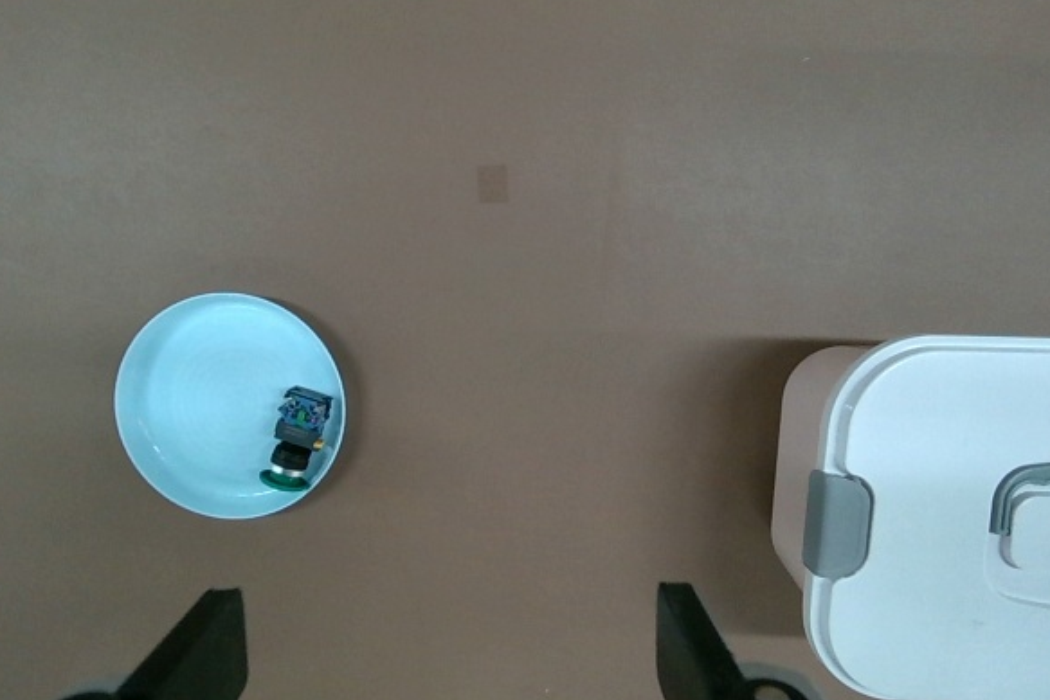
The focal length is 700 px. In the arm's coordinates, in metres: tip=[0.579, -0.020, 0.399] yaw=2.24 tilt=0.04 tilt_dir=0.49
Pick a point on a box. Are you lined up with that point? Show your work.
Box: pixel (928, 434)
Going straight down, the gripper lands at: (490, 348)
Error right in the image ≈ 0.269 m
Error up in the image ≈ -0.034 m
Image right, in the arm's axes = (cos(yaw), sin(yaw)) = (cos(2.24), sin(2.24)) = (-0.620, 0.784)
Image up, in the arm's axes = (-sin(yaw), cos(yaw)) = (-0.784, -0.620)
Move = error right × image right + error up × image up = 0.269 × (-0.620, 0.784) + (-0.034) × (-0.784, -0.620) = (-0.140, 0.232) m
New position = tip + move = (0.579, -0.020) + (-0.140, 0.232) = (0.439, 0.212) m
Length of the move = √((-0.140)² + 0.232²) = 0.271 m
Lined up (within 0.02 m)? 0.271 ≥ 0.02, so no
